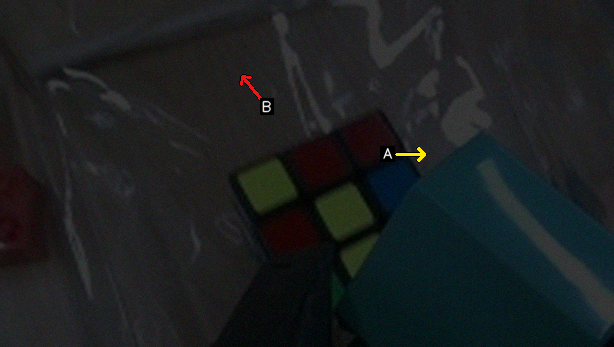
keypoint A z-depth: 0.29 m
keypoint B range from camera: 0.30 m
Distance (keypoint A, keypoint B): 0.08 m
